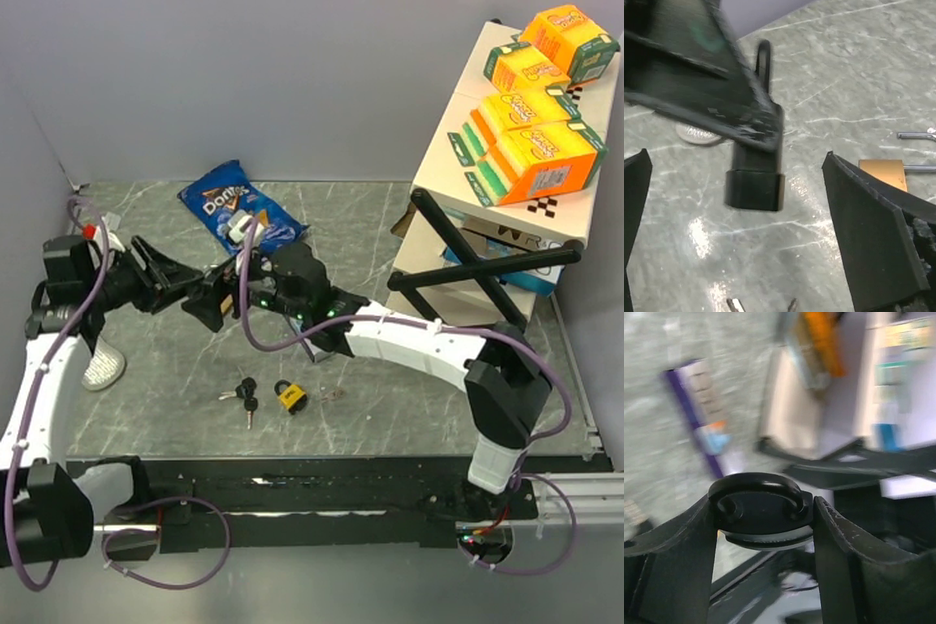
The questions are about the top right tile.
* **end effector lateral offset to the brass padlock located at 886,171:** 7 inches right
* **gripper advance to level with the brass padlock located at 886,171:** 4 inches
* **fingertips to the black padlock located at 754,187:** 1 inch
